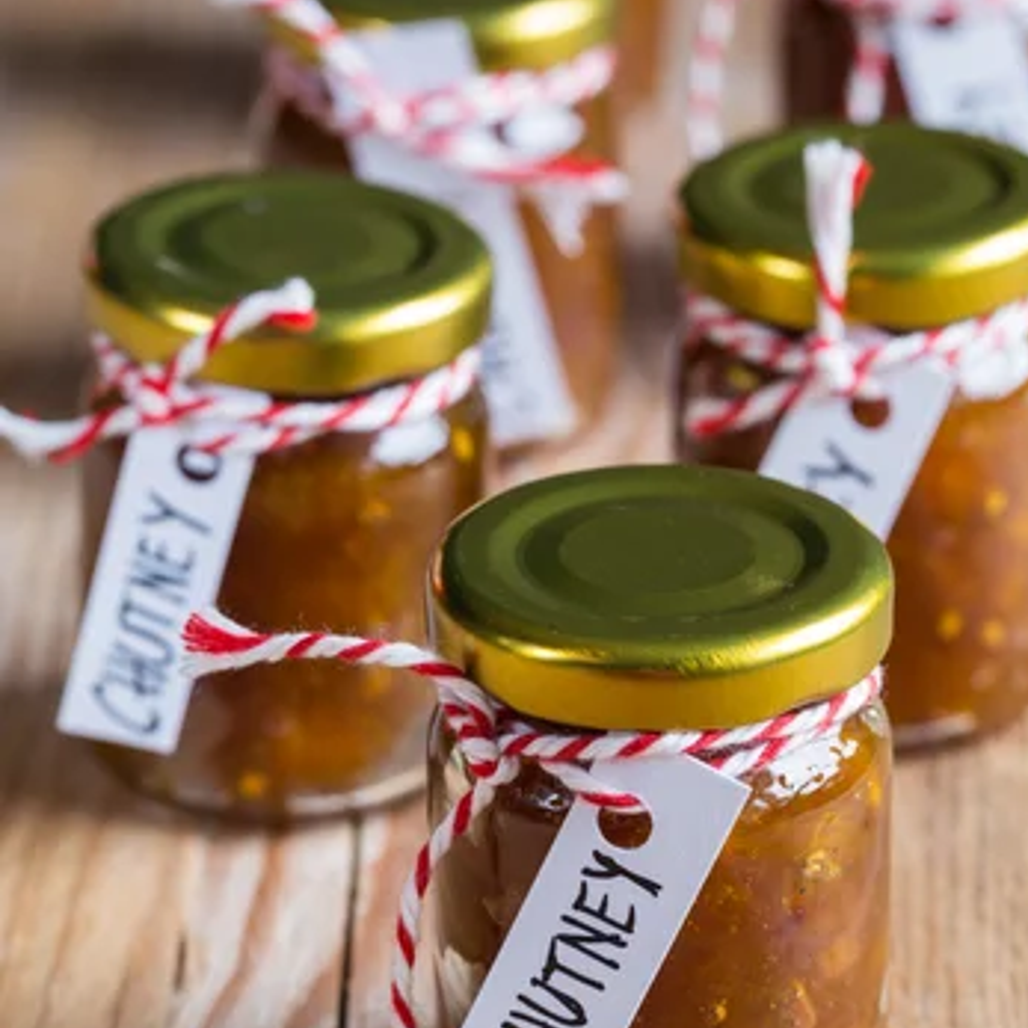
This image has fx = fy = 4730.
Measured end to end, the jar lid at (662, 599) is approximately 0.05 m.
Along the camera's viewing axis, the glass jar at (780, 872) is 0.47 m out.
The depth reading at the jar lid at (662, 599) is 0.47 m.
